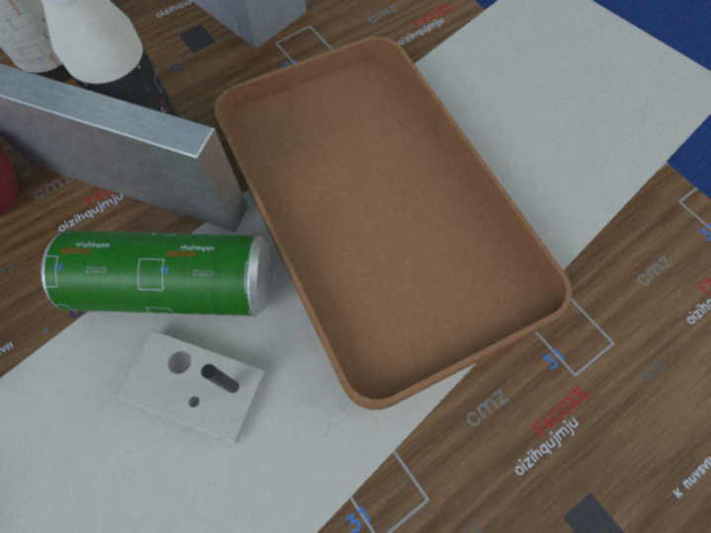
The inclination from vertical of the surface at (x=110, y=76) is 0 degrees.
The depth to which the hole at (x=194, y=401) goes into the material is 8 mm.
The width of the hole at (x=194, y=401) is 7 mm.
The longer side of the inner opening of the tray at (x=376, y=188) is 267 mm.
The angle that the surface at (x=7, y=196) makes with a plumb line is 22 degrees.
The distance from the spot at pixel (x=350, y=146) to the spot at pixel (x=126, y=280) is 195 mm.
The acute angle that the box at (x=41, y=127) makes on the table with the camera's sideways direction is 20 degrees.
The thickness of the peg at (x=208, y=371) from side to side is 8 mm.
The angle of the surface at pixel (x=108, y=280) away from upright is 56 degrees.
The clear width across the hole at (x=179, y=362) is 15 mm.
